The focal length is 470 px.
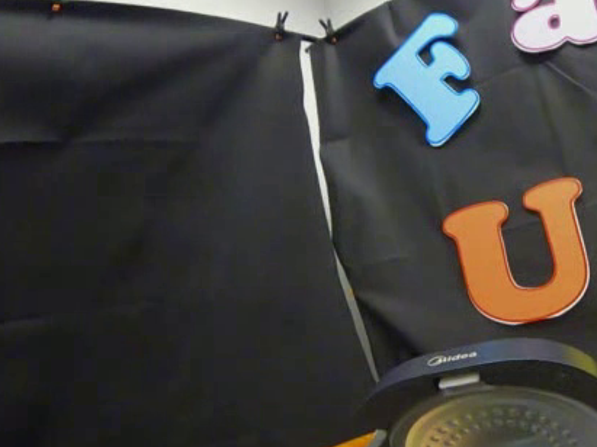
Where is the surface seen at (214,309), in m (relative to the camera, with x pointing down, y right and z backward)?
(0.200, -0.192, -0.983)

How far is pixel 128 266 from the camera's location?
918 mm

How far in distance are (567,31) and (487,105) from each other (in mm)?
273

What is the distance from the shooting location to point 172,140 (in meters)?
1.034

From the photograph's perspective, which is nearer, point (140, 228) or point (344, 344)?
point (140, 228)

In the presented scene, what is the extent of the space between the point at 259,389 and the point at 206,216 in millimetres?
431

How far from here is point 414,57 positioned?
1.103 meters

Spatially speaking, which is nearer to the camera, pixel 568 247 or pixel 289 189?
pixel 568 247

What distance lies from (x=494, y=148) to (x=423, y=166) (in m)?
0.188

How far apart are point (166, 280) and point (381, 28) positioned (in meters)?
0.930

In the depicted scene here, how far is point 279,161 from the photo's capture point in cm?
117.3

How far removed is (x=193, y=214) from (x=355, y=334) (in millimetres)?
507

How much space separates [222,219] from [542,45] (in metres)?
0.840

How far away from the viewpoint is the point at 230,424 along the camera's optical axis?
90.5cm

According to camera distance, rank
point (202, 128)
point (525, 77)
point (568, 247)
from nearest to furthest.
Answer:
point (568, 247)
point (525, 77)
point (202, 128)

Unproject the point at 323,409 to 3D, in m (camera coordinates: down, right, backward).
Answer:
(0.482, 0.024, -1.011)

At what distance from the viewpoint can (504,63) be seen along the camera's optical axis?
0.946m

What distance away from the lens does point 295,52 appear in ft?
4.232

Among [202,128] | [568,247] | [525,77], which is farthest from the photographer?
[202,128]

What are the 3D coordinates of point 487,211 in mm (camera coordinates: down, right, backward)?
(-31, 397, -922)

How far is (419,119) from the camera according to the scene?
3.587 ft

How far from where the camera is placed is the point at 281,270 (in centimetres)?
109.0

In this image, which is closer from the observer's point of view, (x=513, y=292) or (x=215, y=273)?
(x=513, y=292)
